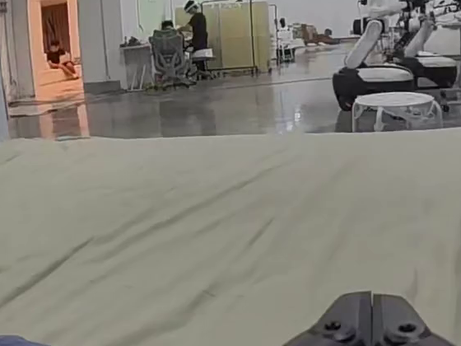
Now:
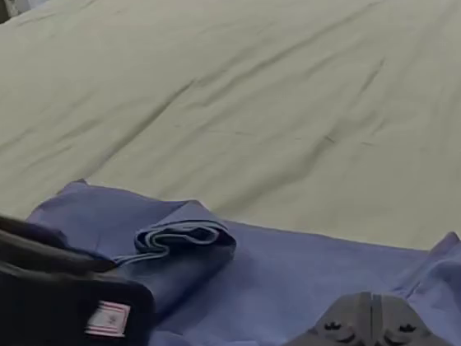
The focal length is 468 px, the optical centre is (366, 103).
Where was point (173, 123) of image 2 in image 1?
[68, 275]
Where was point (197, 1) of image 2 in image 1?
[107, 165]
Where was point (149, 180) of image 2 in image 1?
[38, 325]
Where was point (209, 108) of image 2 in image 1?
[103, 263]
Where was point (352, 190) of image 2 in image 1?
[223, 336]
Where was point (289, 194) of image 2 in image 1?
[164, 339]
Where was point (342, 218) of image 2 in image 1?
out of view
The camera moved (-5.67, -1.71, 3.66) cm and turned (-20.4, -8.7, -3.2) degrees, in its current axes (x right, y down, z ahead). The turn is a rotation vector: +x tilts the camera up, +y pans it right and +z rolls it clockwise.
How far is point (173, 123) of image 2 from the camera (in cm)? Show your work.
Match in image 1: (68, 275)
Lens distortion: too large to triangulate
Depth by eye: about 47.4 cm
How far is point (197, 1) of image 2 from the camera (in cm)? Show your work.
Match in image 1: (107, 165)
Lens distortion: too large to triangulate
Depth by eye: about 94.5 cm
